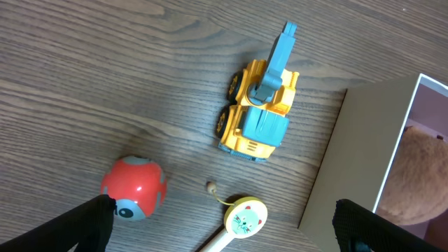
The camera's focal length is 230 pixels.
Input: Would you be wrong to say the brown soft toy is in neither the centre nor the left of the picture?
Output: no
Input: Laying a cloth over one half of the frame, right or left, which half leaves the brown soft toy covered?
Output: right
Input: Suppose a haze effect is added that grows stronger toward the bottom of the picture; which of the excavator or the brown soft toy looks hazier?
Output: the brown soft toy
